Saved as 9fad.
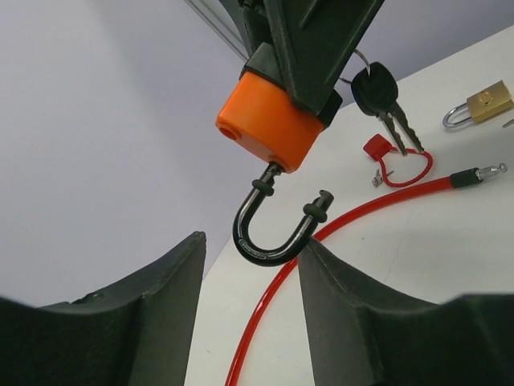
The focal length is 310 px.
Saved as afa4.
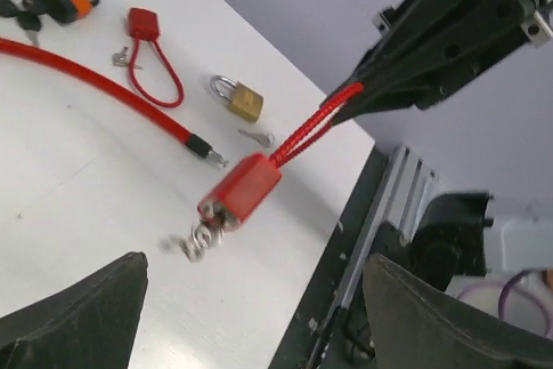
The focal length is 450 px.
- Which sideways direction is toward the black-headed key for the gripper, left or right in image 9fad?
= right
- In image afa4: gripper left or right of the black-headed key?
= right
